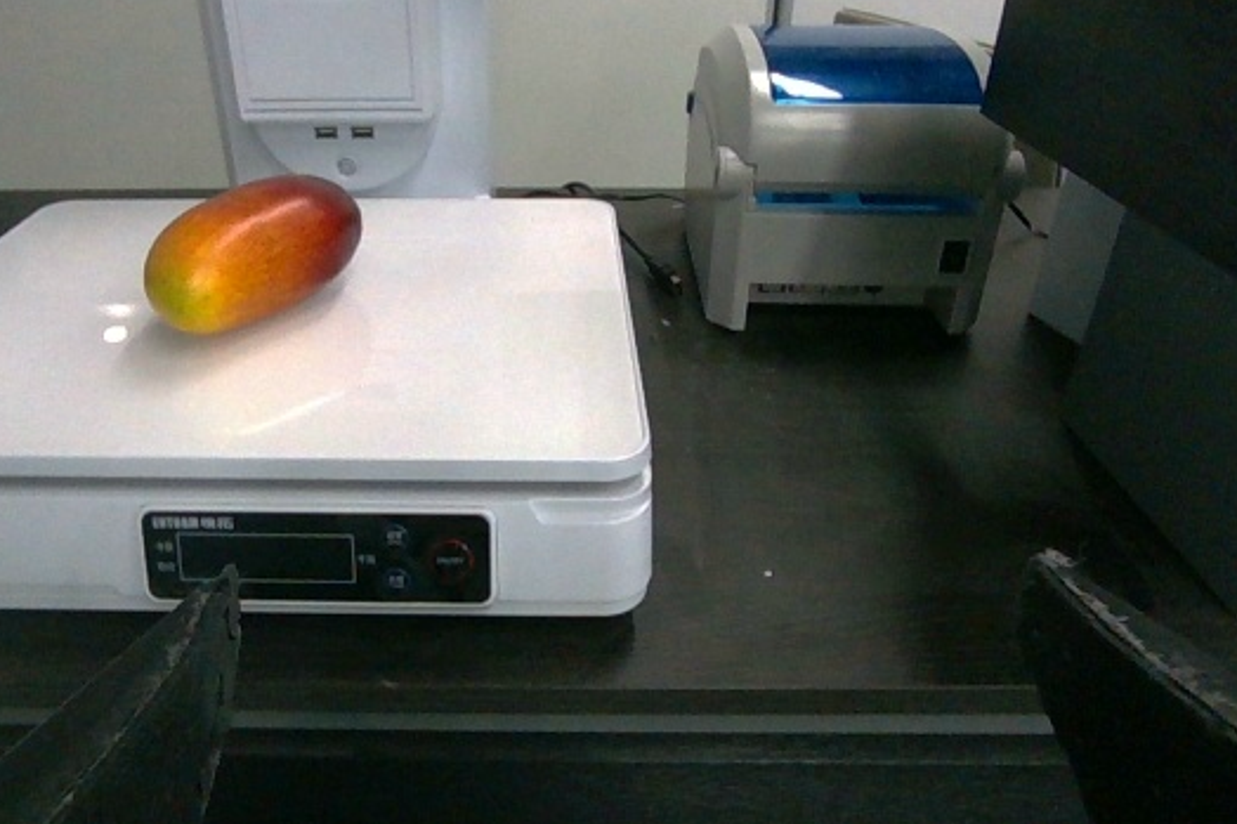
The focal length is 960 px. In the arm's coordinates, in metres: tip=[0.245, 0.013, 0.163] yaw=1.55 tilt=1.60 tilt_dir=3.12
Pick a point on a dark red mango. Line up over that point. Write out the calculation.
Dark red mango: at (253, 253)
Going straight down, the gripper lands: below the image
Error right in the image ≈ -0.131 m
Error up in the image ≈ 0.309 m
Image right, in the arm's axes = (cos(yaw), sin(yaw)) = (cos(1.55), sin(1.55)) = (0.021, 1.000)
Image up, in the arm's axes = (-sin(yaw), cos(yaw)) = (-1.000, 0.021)
Move = error right × image right + error up × image up = -0.131 × (0.021, 1.000) + 0.309 × (-1.000, 0.021) = (-0.312, -0.125) m
New position = tip + move = (0.245, 0.013) + (-0.312, -0.125) = (-0.067, -0.112) m
Distance to move = √((-0.312)² + (-0.125)²) = 0.336 m
Lined up before moving (within 0.02 m)? 0.336 ≥ 0.02, so no
